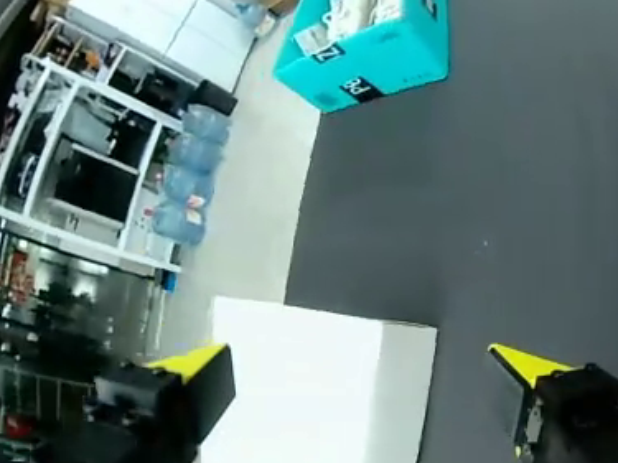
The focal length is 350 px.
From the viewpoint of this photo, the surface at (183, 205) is nine feet away.
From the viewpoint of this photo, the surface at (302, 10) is two feet away.
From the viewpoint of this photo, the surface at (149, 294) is eleven feet away.
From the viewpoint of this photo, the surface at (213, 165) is nine feet away.
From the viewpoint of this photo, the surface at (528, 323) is one foot away.
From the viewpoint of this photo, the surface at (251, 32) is eleven feet away.
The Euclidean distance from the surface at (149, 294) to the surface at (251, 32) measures nine feet.
